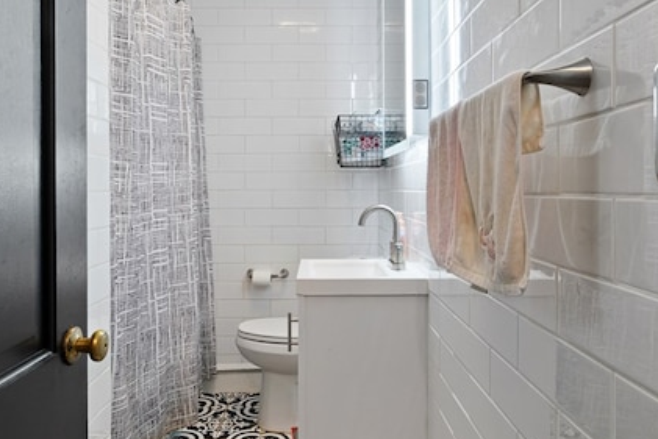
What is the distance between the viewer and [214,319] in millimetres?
3149

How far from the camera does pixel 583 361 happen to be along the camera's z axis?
2.44ft

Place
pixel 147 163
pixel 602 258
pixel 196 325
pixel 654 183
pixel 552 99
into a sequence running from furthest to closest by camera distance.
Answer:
1. pixel 196 325
2. pixel 147 163
3. pixel 552 99
4. pixel 602 258
5. pixel 654 183

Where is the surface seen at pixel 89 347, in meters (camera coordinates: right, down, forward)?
(-0.39, 0.21, 0.91)

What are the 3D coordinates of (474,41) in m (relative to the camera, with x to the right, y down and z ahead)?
(0.33, -0.40, 1.26)

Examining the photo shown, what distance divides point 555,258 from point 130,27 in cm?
184

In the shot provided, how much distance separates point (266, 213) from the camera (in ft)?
10.4

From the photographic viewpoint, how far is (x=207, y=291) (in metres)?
3.00

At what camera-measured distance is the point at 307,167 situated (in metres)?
3.18

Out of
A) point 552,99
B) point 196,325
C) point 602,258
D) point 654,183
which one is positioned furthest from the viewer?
point 196,325

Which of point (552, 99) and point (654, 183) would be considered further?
point (552, 99)

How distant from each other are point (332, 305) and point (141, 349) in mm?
956

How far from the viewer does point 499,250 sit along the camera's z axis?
0.79 meters

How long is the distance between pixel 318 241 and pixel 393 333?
1509 millimetres

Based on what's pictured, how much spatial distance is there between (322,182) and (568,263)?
2424 mm

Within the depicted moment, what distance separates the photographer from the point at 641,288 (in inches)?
23.9

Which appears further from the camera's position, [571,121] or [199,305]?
[199,305]

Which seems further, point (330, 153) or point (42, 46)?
point (330, 153)

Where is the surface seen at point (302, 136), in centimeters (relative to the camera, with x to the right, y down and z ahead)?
(-15, -47, 317)

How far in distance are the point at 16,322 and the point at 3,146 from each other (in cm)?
23

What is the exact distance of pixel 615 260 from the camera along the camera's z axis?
0.67 meters

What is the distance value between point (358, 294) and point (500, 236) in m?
0.92

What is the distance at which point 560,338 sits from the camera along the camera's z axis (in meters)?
0.82
